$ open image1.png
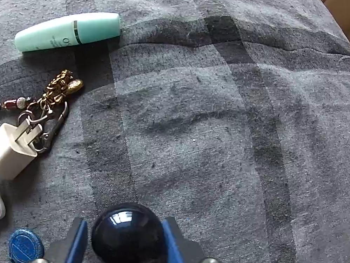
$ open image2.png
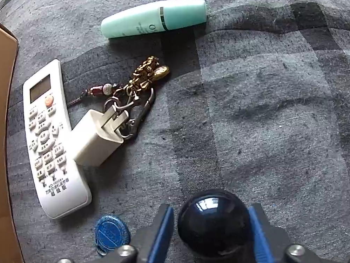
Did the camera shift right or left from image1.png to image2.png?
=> left
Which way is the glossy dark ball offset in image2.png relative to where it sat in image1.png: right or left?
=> right
